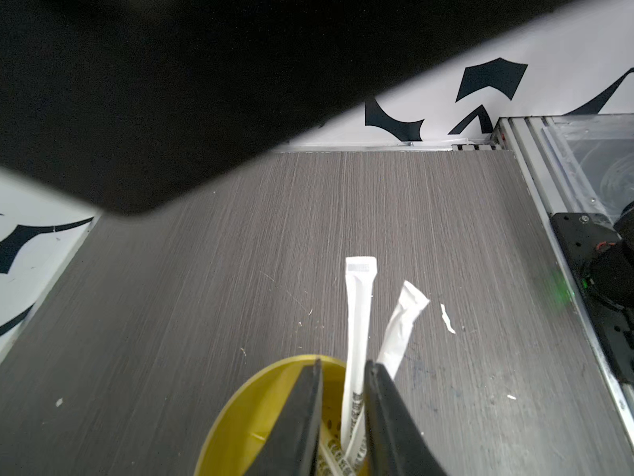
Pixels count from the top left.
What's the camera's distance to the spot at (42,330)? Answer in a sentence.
The estimated depth of the spot at (42,330) from the camera is 390 mm.

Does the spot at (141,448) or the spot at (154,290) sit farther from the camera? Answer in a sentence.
Comparing the spot at (141,448) with the spot at (154,290), the object at greater depth is the spot at (154,290).

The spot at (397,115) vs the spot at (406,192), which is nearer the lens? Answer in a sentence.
Checking the spot at (397,115) against the spot at (406,192), the one with less depth is the spot at (406,192).

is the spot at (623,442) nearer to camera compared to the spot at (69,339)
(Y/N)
Y.

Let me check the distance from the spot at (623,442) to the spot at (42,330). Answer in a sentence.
As the crow flies, the spot at (623,442) to the spot at (42,330) is 673 mm.

